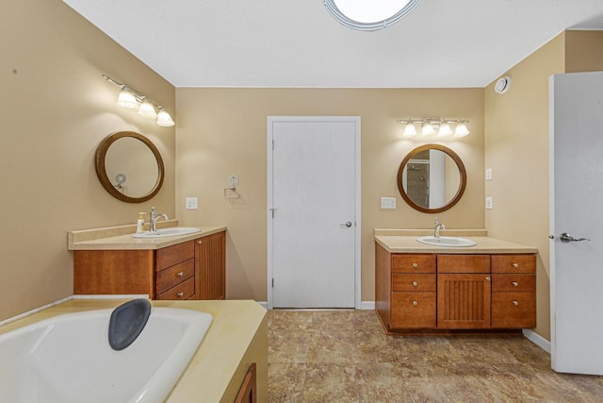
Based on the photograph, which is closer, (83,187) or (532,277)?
(83,187)

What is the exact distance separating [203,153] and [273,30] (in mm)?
1442

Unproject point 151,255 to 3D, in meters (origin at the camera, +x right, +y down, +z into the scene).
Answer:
(-0.93, 0.33, 1.66)

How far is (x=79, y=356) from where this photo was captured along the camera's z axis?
43.3 inches

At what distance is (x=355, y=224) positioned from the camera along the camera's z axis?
9.18 ft

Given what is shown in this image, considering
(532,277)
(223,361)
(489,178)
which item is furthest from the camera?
(489,178)

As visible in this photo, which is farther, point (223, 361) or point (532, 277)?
point (532, 277)

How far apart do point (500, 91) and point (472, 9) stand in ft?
3.56

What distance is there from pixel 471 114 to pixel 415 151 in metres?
0.70

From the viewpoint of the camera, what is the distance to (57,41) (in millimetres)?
1586

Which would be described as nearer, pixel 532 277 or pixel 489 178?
pixel 532 277

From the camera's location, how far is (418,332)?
230cm

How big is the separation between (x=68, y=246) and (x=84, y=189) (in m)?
0.38

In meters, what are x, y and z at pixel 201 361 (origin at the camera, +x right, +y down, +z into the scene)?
(-0.32, 0.52, 0.87)

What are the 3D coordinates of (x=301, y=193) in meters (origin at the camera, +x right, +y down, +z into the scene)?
(0.00, -0.09, 2.81)

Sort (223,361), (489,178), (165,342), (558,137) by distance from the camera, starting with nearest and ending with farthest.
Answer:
(223,361), (165,342), (558,137), (489,178)

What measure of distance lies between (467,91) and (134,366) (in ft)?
11.3

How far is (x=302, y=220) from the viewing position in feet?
9.24

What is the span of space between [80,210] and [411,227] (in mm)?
2791

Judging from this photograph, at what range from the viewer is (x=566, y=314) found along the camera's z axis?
5.64 ft

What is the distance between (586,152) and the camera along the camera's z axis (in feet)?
5.59

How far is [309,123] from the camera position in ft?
9.23

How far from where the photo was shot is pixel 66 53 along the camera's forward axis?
1.64 m
